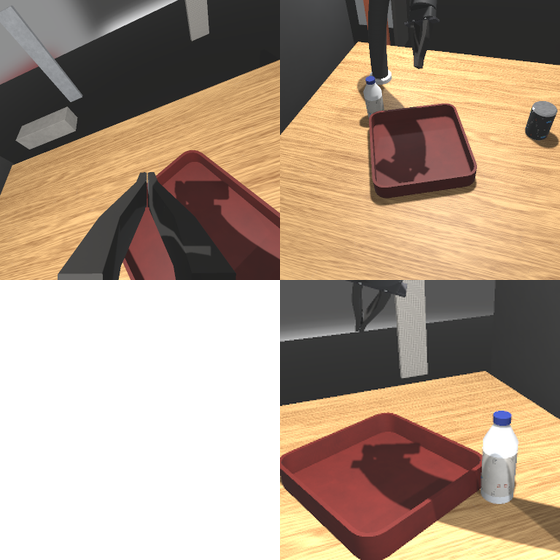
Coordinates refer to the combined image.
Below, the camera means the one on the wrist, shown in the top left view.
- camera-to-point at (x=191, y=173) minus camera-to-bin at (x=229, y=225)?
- 0.3 feet.
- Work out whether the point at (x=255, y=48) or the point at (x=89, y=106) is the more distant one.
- The point at (x=89, y=106).
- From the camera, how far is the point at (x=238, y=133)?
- 1.6 feet.
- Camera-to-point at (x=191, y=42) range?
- 8.1 feet.
